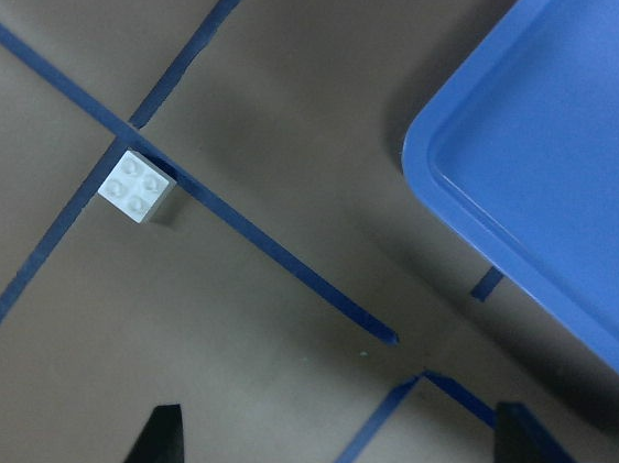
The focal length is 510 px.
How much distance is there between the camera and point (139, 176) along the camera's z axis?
307 mm

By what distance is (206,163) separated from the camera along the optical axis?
0.326m

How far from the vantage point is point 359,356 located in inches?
13.27

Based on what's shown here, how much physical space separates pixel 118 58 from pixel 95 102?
0.103ft

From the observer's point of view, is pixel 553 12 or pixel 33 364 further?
pixel 33 364

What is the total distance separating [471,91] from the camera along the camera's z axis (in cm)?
29.5

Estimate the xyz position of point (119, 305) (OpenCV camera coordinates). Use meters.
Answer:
(-0.125, 0.049, 0.336)

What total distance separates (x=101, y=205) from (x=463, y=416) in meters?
0.274

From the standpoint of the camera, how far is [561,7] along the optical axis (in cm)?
31.1

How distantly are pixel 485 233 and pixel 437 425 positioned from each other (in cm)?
13.6

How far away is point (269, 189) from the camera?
32.7 cm

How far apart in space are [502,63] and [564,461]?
255mm

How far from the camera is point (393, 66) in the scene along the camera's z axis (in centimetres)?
31.8

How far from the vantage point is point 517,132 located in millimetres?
319

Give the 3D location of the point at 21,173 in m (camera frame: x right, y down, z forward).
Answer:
(-0.187, -0.038, 0.327)

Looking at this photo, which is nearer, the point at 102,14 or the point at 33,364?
the point at 102,14

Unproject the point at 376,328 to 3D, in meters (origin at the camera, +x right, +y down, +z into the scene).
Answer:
(0.043, 0.063, 0.335)

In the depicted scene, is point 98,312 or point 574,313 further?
point 98,312

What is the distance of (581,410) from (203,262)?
266 millimetres

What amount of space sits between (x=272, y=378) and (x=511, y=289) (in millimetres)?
166

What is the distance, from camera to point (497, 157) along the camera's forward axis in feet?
1.052
